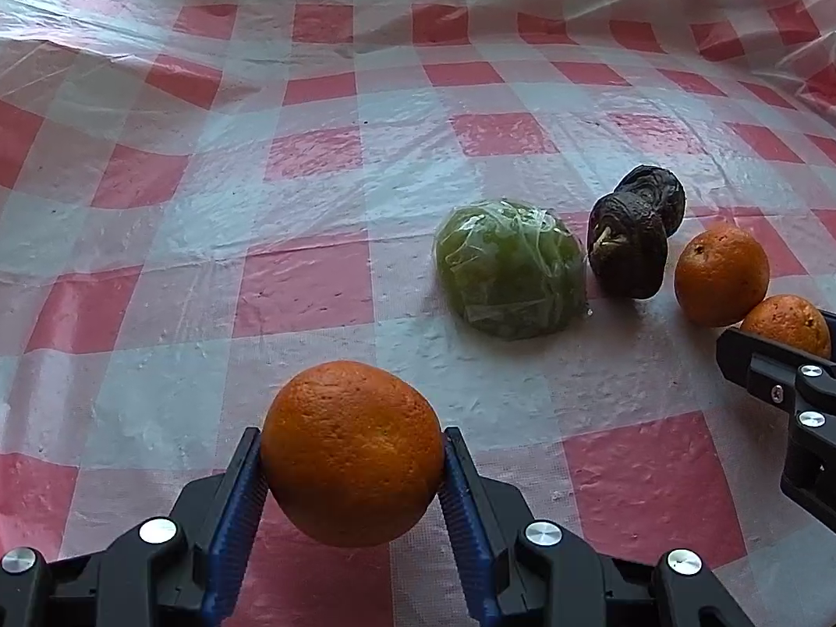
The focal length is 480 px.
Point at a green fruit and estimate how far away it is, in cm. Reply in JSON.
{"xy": [509, 261], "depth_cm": 15.5}
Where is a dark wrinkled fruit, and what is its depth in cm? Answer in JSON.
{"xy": [626, 243], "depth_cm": 14.9}
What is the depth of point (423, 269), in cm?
19.6
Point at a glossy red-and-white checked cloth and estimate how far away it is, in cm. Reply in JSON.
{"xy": [171, 177], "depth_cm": 28.2}
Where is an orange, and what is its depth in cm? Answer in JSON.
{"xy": [349, 437], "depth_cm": 9.7}
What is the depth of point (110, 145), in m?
0.28
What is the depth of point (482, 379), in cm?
15.9
